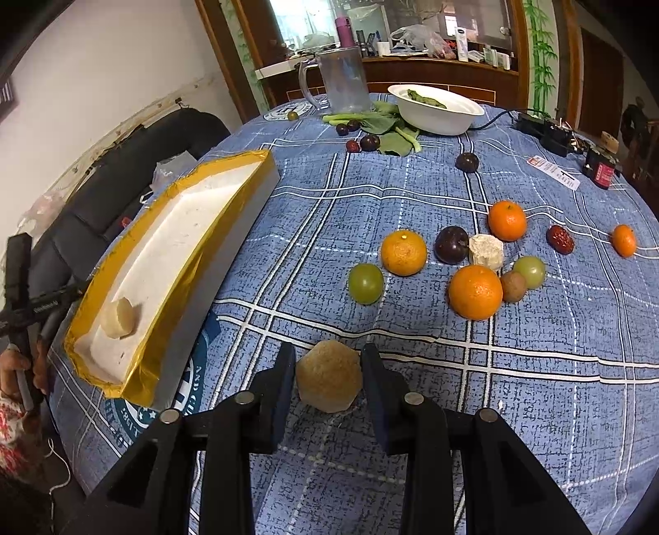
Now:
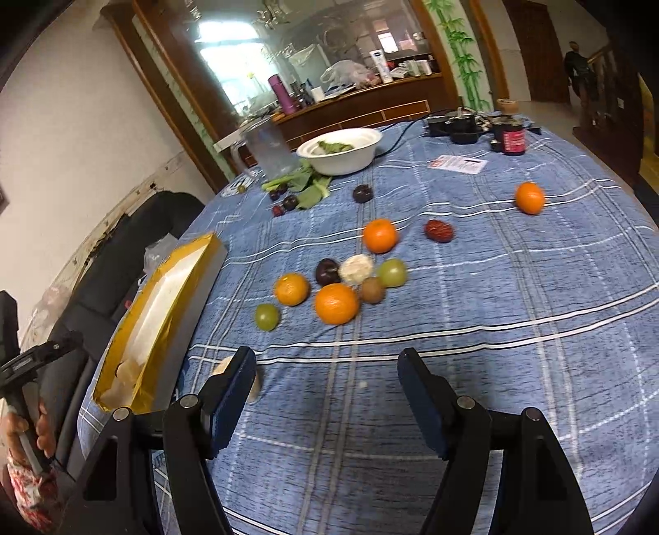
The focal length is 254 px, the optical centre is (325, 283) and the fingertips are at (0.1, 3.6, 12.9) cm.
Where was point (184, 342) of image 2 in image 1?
[211, 290]
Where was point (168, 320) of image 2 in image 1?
[196, 255]
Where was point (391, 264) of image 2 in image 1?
[532, 262]
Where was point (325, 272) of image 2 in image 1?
[456, 244]
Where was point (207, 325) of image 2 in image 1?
[254, 273]
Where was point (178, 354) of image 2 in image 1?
[200, 307]
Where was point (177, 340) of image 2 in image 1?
[202, 286]
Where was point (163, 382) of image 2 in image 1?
[173, 352]
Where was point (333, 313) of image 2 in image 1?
[484, 306]
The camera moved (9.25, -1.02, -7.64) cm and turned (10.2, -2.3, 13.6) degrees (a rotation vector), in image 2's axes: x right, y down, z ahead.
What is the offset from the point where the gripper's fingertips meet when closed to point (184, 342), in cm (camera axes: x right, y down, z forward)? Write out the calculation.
In image 1: (211, 290)
Lens distortion: too large to triangulate
Depth ~ 26.4 cm
Right of the camera ~ -16.9 cm
Down from the camera ~ 7.0 cm
Offset = (right, down, depth) - fingertips = (-16.9, 7.0, 26.4) - (0.1, 3.6, 12.9) = (-17.0, 3.4, 13.5) cm
Would the fingertips close on that exact spot? no
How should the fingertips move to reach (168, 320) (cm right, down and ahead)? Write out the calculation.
In image 1: (196, 255)
Lens distortion: too large to triangulate
Depth ~ 24.6 cm
Right of the camera ~ -17.9 cm
Down from the camera ~ 4.2 cm
Offset = (right, down, depth) - fingertips = (-17.9, 4.2, 24.6) - (0.1, 3.6, 12.9) = (-18.0, 0.6, 11.7) cm
Would the fingertips close on that exact spot? no
